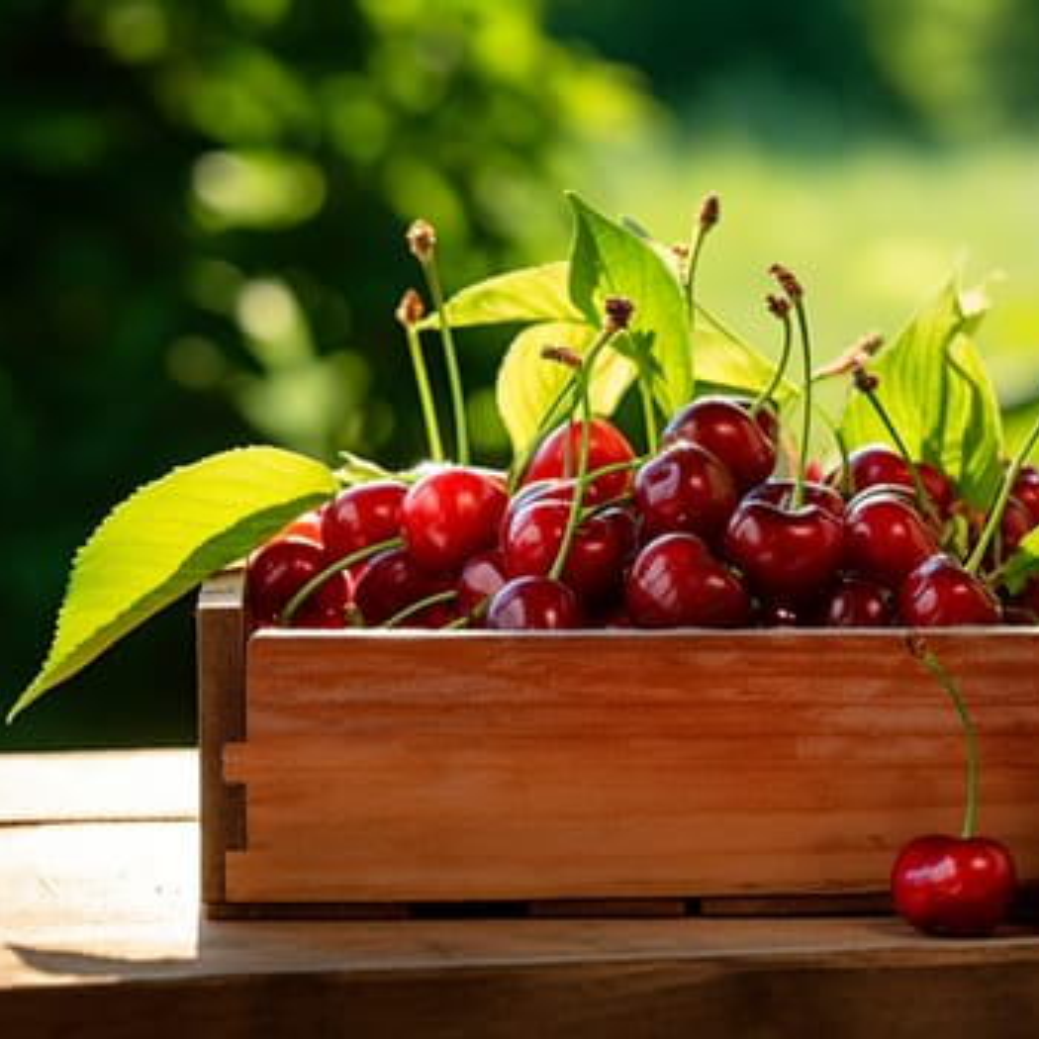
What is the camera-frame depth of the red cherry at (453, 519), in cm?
130.0
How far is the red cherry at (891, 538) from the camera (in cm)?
128.8
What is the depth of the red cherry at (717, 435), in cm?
130.2
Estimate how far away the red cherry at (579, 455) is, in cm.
132.7
